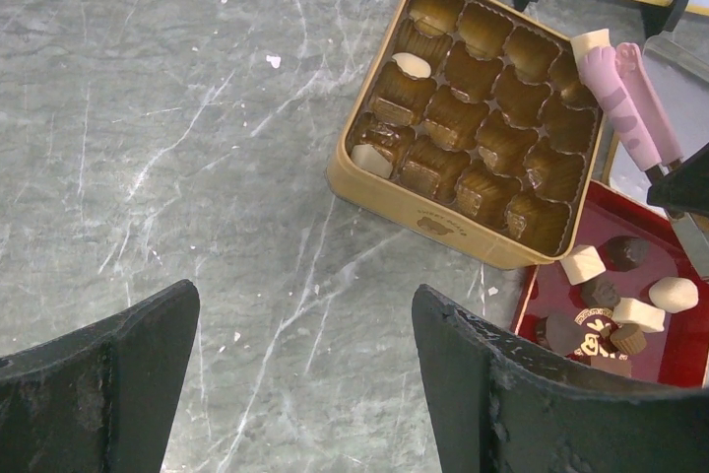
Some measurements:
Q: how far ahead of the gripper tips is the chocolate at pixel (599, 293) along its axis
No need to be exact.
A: 10 centimetres
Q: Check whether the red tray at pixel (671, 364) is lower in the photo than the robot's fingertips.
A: yes
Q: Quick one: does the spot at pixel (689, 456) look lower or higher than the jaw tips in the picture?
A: lower
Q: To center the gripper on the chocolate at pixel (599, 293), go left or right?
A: right
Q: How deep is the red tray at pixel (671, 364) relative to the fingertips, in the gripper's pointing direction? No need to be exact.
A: 7 centimetres
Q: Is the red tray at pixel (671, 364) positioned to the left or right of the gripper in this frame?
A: right
